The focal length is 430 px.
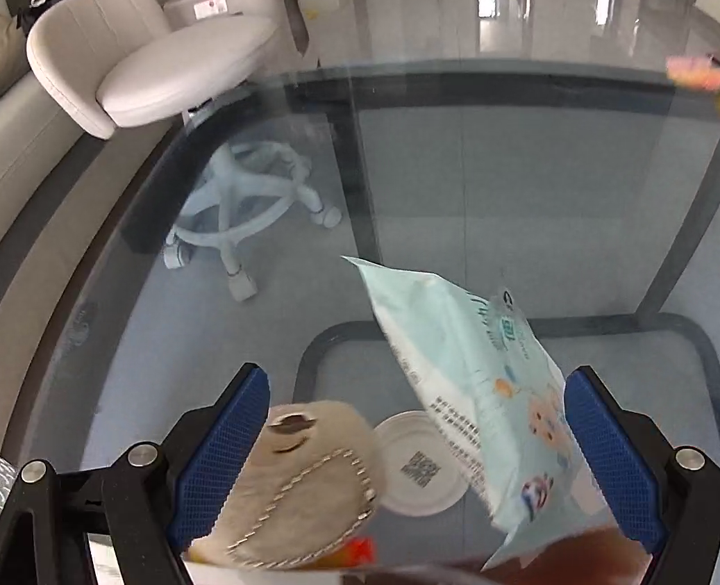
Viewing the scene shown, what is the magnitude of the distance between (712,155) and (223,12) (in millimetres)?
896

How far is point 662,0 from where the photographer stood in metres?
1.94

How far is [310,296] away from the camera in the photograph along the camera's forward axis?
8.79 inches

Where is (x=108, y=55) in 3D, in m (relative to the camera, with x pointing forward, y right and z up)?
(0.572, -0.464, 0.396)

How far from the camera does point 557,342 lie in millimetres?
182

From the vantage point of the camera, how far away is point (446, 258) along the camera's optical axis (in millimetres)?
225

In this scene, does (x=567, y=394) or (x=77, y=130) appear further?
(x=77, y=130)

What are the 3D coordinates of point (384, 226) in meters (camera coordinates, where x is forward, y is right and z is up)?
(0.247, 0.014, 0.038)

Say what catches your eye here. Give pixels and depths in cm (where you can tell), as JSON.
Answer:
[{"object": "bead chain", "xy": [307, 485]}, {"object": "white round lid", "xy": [421, 465], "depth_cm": 15.6}, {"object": "white swivel chair", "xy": [154, 69], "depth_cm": 53.2}]

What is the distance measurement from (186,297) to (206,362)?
0.05m

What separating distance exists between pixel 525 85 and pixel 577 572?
1.186 ft

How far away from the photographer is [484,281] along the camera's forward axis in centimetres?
21.1

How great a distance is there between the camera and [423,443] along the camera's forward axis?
0.529ft

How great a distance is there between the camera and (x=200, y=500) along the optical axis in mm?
74

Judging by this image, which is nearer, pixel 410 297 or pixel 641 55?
pixel 410 297

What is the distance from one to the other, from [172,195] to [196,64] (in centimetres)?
32.9

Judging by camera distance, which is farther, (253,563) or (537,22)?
(537,22)

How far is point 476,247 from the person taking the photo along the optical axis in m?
0.23
